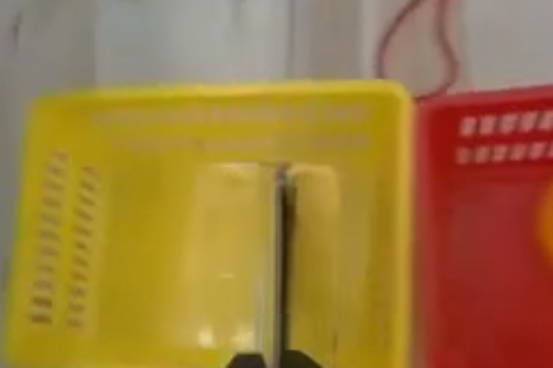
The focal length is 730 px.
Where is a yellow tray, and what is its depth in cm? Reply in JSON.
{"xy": [141, 283], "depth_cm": 33.4}
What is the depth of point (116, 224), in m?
0.34
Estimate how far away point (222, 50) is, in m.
0.35
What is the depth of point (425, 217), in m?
0.25
